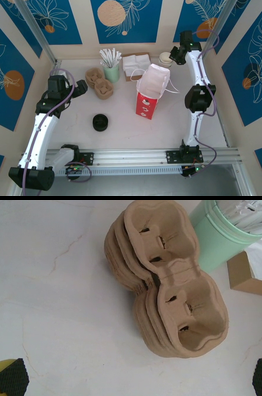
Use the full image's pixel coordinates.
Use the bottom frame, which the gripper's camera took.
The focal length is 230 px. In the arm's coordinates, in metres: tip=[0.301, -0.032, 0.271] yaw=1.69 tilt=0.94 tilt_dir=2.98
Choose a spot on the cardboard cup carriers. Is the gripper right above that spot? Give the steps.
Cardboard cup carriers: at (167, 278)
Going straight down, the gripper lands at: (74, 385)
Gap right in the image ≈ 0.091 m
Gap up in the image ≈ 0.122 m
Image right, in the arm's axes = (cos(yaw), sin(yaw)) = (cos(1.69), sin(1.69)) = (-0.119, 0.993)
Image up, in the arm's axes = (-sin(yaw), cos(yaw)) = (-0.993, -0.119)
Move = gap right × image right + gap up × image up = 0.091 × (-0.119, 0.993) + 0.122 × (-0.993, -0.119) = (-0.132, 0.076) m
Goal = tip + move = (0.301, -0.032) + (-0.132, 0.076) = (0.169, 0.044) m
Length of the move = √((-0.132)² + 0.076²) = 0.152 m
Lined up (within 0.02 m)? 0.152 ≥ 0.02, so no
